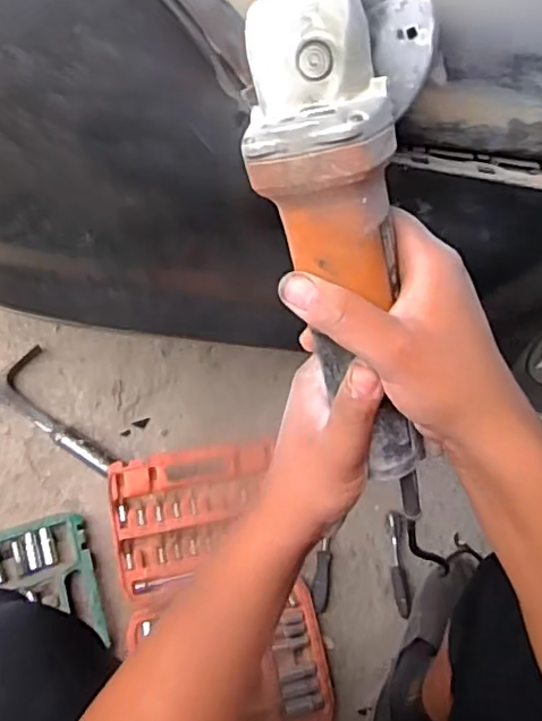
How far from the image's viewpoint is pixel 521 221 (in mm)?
493

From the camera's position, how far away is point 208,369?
1055mm

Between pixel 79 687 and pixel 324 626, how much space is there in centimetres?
50.0

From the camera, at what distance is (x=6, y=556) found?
2.933 ft

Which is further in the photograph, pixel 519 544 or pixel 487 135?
pixel 487 135

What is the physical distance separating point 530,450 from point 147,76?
12.24 inches

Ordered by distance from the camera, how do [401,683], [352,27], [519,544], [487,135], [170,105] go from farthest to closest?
[401,683], [487,135], [170,105], [519,544], [352,27]

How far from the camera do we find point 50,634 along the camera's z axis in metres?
0.489

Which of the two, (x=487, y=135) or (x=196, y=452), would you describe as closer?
(x=487, y=135)

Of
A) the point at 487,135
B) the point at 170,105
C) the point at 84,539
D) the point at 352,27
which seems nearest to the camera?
the point at 352,27

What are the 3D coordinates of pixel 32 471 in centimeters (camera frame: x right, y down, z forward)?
(-35.0, 16.2, 96.5)

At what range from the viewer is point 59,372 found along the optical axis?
40.93 inches

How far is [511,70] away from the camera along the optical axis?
0.408m

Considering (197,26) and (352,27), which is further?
(197,26)

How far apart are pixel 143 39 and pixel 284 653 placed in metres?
0.774

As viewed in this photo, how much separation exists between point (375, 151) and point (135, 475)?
702 mm

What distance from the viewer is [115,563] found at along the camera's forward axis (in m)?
0.903

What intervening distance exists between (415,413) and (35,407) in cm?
80.1

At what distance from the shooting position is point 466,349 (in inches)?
13.16

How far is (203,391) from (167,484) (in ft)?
0.580

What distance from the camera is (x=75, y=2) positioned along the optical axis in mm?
355

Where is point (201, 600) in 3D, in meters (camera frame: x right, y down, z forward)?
(-0.040, 0.139, 0.382)

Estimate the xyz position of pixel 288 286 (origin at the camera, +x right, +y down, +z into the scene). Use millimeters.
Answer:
(9, -38, 332)
